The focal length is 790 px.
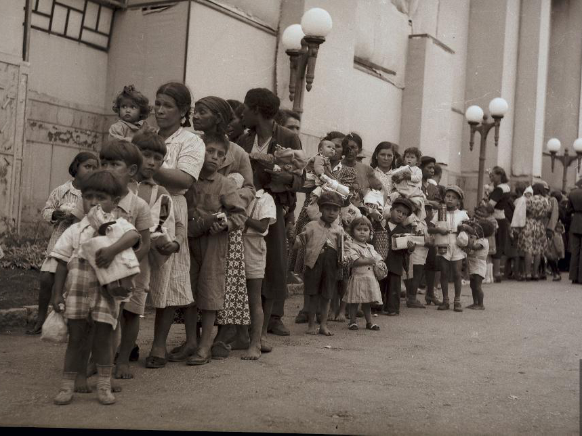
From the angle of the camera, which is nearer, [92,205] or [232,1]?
[92,205]

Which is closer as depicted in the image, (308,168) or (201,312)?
(201,312)

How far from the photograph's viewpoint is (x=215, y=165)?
5.49m

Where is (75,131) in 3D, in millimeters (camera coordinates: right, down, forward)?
(-2797, -1122, 10265)

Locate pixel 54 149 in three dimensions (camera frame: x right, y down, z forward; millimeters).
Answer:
(-2973, -865, 9948)

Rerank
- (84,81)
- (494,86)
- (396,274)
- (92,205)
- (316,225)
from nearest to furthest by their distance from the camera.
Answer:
(92,205), (316,225), (396,274), (84,81), (494,86)

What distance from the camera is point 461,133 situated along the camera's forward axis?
21.4 metres

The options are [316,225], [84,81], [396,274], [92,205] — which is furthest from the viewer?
[84,81]

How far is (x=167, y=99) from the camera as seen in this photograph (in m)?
5.31

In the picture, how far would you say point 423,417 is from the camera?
14.4 feet

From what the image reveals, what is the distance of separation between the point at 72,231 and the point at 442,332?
4.48 metres

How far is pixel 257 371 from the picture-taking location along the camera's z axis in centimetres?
530

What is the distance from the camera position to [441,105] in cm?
1818

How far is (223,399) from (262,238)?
174 cm

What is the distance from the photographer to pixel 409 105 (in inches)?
687

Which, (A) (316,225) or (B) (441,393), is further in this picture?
(A) (316,225)

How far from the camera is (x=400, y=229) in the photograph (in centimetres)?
878

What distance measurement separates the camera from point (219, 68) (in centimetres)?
1107

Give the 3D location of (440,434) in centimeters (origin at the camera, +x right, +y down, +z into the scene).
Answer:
(78, 114, 410)

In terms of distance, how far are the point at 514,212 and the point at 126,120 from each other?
10.3 m

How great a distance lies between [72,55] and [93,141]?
1143 millimetres

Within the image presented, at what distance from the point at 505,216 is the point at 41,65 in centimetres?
893

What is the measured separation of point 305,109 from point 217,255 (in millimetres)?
7660
